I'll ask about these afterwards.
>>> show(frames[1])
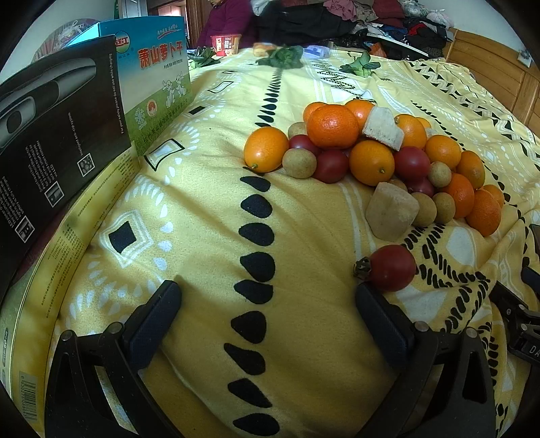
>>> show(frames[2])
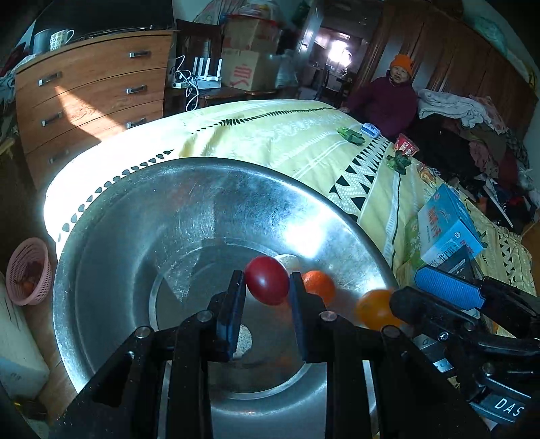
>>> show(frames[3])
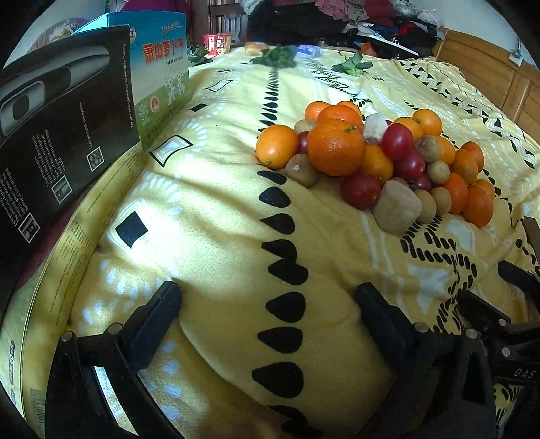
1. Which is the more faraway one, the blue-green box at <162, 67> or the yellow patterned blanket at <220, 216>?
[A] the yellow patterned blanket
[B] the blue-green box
[B]
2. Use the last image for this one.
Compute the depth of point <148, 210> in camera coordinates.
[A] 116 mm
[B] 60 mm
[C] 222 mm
[A]
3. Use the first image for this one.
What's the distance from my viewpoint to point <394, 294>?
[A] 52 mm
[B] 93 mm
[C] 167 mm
[B]
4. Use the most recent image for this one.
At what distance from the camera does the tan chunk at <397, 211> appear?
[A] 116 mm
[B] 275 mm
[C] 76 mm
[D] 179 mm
[A]
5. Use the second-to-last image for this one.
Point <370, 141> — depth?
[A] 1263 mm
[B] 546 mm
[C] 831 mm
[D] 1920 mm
[C]
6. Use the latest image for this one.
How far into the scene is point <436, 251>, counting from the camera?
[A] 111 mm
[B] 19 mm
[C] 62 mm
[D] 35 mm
[A]
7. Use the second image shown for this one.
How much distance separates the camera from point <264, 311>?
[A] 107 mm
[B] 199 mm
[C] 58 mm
[B]
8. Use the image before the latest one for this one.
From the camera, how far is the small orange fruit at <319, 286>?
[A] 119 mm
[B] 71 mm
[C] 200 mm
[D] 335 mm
[C]
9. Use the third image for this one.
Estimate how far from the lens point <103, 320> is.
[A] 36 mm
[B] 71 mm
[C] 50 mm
[B]
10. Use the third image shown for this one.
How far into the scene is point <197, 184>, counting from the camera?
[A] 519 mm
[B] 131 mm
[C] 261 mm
[B]
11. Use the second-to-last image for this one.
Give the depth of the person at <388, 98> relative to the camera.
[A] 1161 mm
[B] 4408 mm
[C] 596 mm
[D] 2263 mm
[A]
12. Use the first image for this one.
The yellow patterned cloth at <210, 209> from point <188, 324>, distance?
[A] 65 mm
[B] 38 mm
[A]
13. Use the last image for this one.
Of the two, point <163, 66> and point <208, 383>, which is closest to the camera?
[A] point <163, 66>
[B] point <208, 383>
[B]
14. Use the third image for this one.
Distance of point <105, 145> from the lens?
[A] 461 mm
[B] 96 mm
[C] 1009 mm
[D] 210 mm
[B]
